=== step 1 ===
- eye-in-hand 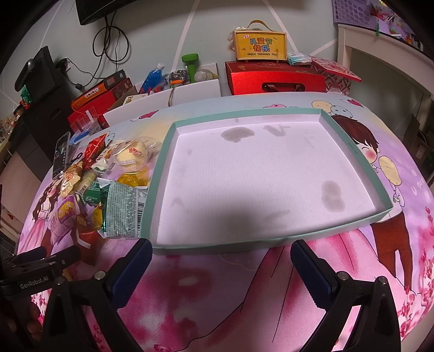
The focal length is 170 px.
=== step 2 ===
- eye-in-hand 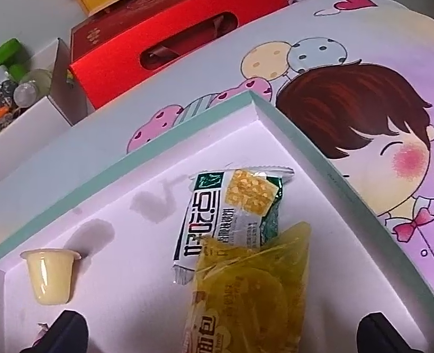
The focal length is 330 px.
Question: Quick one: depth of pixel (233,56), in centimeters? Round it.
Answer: 34 centimeters

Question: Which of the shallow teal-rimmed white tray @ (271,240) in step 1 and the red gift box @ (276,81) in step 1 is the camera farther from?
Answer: the red gift box

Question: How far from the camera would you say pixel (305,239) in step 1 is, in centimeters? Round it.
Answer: 15 centimeters

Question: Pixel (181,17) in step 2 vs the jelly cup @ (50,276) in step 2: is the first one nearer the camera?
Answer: no

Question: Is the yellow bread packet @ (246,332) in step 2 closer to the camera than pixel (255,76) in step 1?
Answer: yes

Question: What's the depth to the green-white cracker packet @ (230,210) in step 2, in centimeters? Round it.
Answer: 18 centimeters

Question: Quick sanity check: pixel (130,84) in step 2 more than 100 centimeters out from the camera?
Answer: no

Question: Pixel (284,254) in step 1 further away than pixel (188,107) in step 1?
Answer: no

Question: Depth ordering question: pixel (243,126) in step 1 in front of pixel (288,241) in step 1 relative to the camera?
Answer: no

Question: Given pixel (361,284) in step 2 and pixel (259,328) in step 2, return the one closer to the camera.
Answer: pixel (259,328) in step 2

